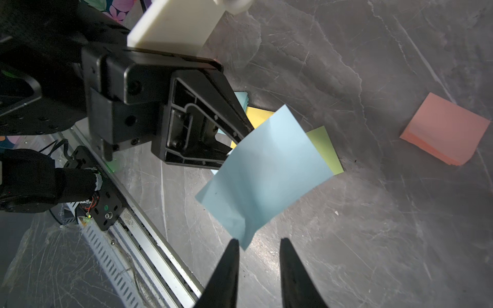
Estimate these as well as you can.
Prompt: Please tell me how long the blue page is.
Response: 78 mm

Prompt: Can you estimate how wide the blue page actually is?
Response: 50 mm

